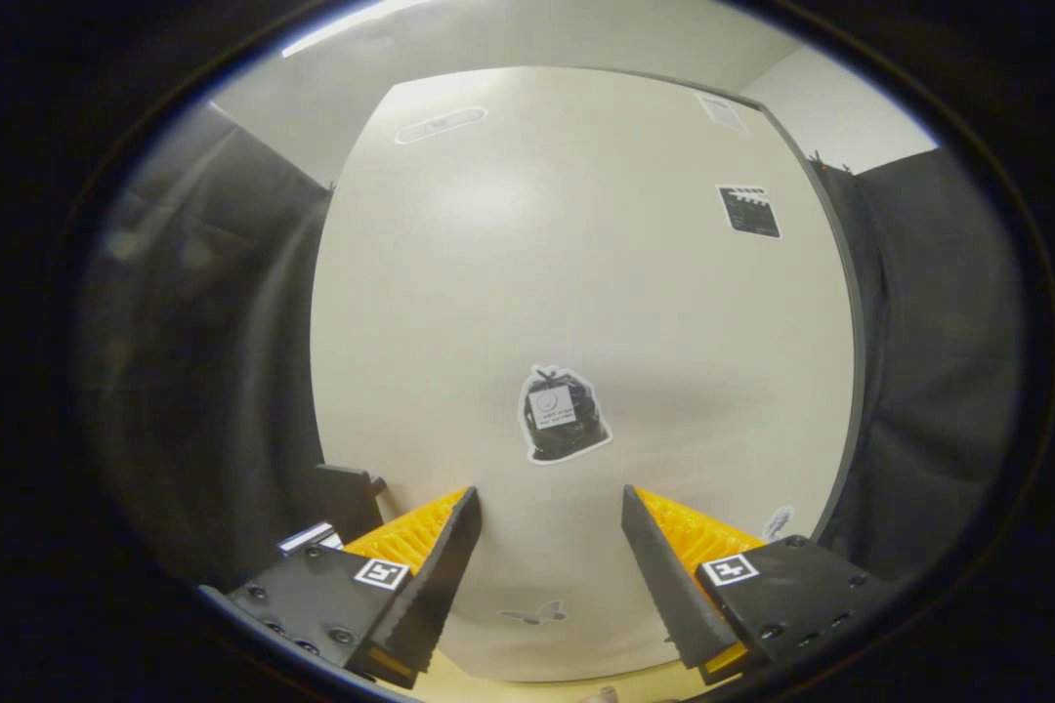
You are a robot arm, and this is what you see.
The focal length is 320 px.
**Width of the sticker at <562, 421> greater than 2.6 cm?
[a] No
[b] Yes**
b

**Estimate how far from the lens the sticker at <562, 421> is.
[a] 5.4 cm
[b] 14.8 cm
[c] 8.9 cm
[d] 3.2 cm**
b

